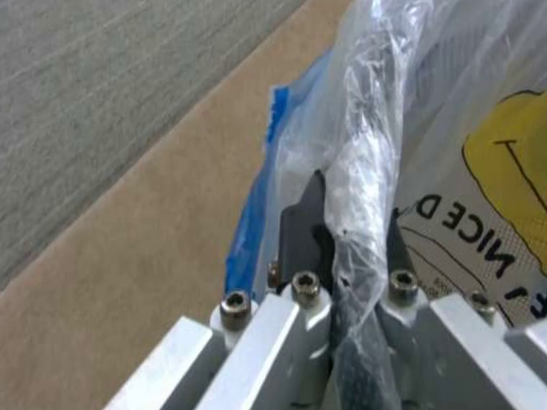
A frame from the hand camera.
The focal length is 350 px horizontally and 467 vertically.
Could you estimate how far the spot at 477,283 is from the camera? 9.2 in
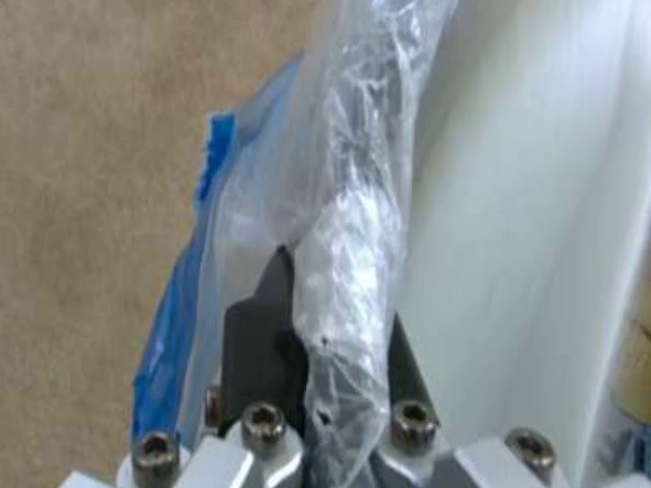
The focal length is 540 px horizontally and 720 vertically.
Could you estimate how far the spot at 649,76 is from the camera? 7.5 in
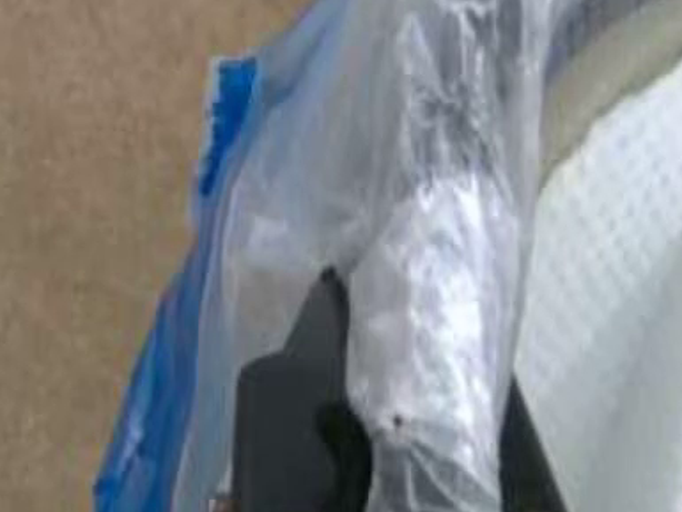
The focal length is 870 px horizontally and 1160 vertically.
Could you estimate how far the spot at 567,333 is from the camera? 6.1 in
